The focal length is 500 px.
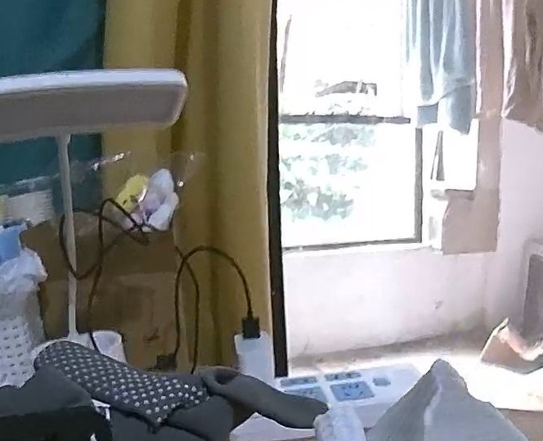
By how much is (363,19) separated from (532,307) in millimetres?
1597

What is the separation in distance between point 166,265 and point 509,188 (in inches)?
87.75

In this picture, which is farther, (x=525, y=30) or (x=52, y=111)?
(x=525, y=30)

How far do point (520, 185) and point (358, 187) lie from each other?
819 mm

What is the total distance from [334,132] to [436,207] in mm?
613

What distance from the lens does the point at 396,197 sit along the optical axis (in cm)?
242.8

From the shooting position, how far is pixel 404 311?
239.3cm

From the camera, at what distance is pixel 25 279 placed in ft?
1.44

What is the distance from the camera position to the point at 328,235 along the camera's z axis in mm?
2406

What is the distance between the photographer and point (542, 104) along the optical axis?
1421 mm

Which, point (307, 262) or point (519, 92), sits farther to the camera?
point (307, 262)

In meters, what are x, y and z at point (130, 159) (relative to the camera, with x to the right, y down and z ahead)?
(-0.151, -0.069, 0.529)

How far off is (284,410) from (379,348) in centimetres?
235.1

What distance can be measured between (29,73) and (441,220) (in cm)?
209.0

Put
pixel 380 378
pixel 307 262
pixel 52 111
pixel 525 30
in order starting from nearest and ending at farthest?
pixel 52 111
pixel 380 378
pixel 525 30
pixel 307 262

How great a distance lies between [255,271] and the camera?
605 mm

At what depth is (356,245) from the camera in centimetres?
237.9

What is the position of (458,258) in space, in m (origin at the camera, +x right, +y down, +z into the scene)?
(0.920, 0.170, 2.380)

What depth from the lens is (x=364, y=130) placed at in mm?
2371

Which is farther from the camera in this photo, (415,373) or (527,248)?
(527,248)

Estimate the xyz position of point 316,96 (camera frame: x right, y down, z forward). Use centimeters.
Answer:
(19.4, -58.0, 228.9)

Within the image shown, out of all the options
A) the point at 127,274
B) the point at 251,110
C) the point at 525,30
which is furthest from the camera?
the point at 525,30

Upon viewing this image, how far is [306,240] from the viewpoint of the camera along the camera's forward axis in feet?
7.83
